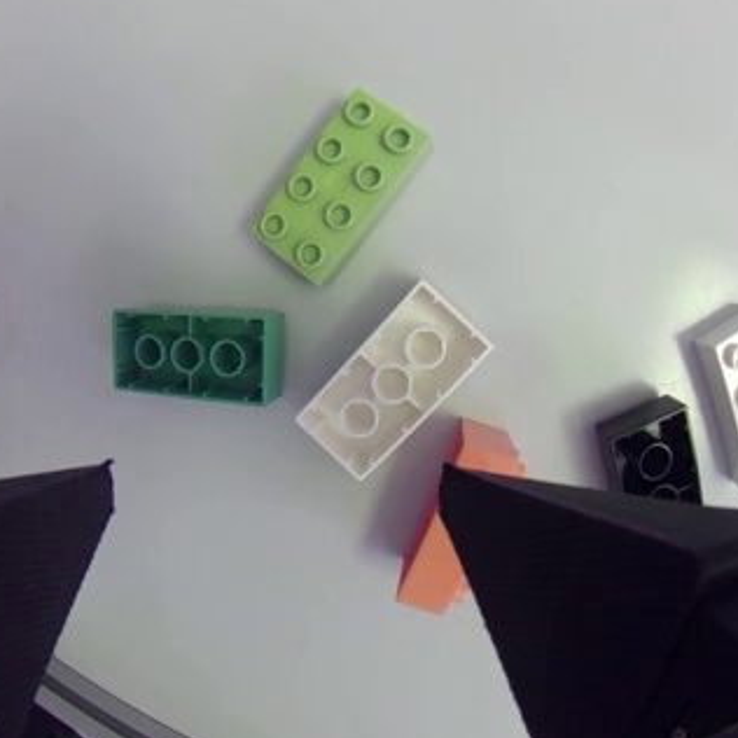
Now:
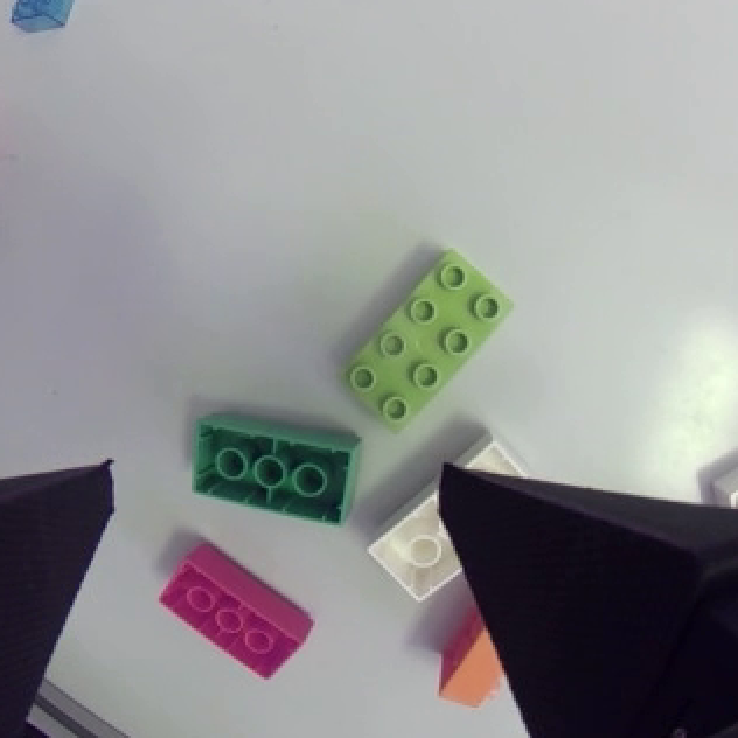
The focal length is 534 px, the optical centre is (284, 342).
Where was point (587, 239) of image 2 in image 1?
[506, 78]
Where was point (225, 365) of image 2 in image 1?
[145, 244]
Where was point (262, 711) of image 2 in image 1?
[213, 638]
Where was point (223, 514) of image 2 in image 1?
[145, 408]
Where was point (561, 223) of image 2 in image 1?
[476, 64]
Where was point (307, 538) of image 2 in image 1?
[231, 421]
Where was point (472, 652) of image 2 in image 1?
[427, 544]
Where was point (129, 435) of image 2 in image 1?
[57, 334]
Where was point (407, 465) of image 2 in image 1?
[335, 329]
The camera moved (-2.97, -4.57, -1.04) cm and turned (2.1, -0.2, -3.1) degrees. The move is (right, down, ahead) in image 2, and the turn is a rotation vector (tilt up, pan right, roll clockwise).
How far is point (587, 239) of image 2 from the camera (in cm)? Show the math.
Match in image 1: (506, 78)
Lens distortion: too large to triangulate
Depth ≈ 17.7 cm
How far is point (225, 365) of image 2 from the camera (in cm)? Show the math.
Match in image 1: (145, 244)
Lens distortion: small
Without the rotation = (145, 244) rotated by (-2.1, 0.2, 3.1) degrees = (153, 257)
Shift in y = 257 − 365 = -108 px
Pixels from centre = 257 − 342 = -85 px
Depth = (focal length × move down − pixels from centre × move ahead) / shift = (534 × (-4.57) − (-85) × (-1.04)) / (-108) = (-2440.38 − 88.4) / (-108) = -2528.78 / (-108) = 23.4 cm
